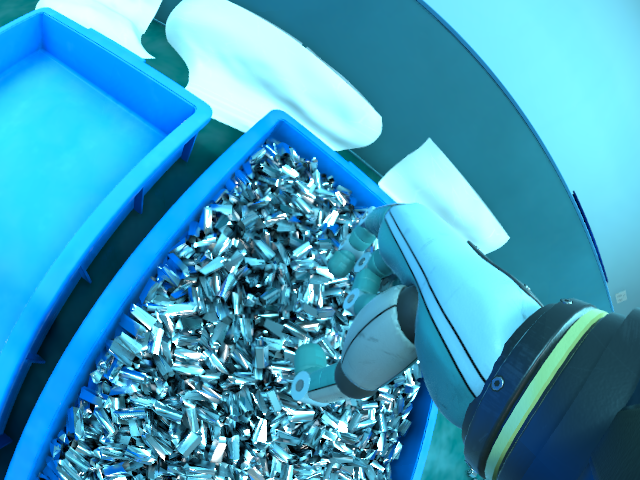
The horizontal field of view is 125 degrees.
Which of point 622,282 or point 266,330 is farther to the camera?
point 622,282

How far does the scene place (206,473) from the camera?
132mm

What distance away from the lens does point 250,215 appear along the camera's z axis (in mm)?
233

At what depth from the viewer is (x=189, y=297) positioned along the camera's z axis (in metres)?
0.181

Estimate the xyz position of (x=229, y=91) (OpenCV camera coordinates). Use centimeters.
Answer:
(-11.4, -18.7, 32.6)

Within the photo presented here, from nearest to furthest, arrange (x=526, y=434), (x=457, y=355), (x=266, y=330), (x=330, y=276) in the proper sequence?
(x=526, y=434)
(x=457, y=355)
(x=266, y=330)
(x=330, y=276)

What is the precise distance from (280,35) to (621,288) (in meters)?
2.268

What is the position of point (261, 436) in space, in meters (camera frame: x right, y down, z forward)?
(-0.040, 0.133, 0.166)

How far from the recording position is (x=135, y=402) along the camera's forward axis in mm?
136

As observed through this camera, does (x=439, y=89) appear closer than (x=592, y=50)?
Yes

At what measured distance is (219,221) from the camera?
0.213m

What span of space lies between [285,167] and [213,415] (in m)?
0.221

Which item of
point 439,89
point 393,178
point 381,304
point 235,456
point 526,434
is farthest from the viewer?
point 393,178

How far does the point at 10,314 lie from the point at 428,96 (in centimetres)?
46.9

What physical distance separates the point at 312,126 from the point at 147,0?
322 millimetres

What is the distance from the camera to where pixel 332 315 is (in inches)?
9.38

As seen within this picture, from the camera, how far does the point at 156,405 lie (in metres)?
0.140

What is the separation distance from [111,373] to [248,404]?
91 mm

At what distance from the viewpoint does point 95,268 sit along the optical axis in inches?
7.13

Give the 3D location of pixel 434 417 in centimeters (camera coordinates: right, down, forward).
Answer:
(10.9, 16.9, 23.0)

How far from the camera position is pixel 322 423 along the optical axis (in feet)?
0.667

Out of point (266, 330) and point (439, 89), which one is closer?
point (266, 330)

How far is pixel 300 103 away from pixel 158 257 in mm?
263
